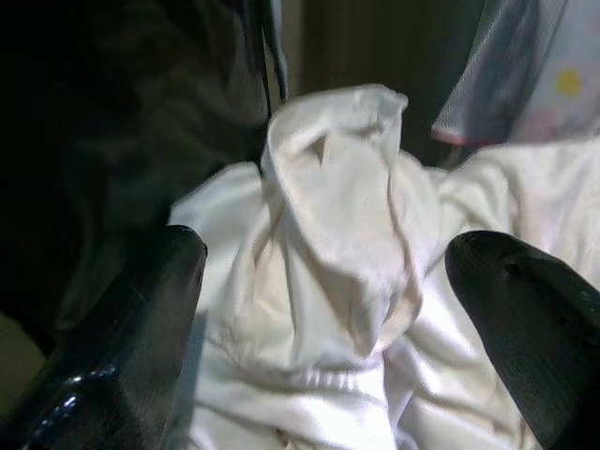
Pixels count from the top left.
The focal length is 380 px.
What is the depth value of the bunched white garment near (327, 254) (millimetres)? 136 millimetres.
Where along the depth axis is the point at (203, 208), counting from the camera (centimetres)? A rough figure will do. 16 centimetres.
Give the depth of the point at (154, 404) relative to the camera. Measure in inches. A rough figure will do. 3 inches.
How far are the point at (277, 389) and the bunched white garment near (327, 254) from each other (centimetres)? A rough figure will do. 5 centimetres.
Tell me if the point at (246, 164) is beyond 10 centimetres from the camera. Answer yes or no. Yes.
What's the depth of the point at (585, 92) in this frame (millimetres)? 326 millimetres.
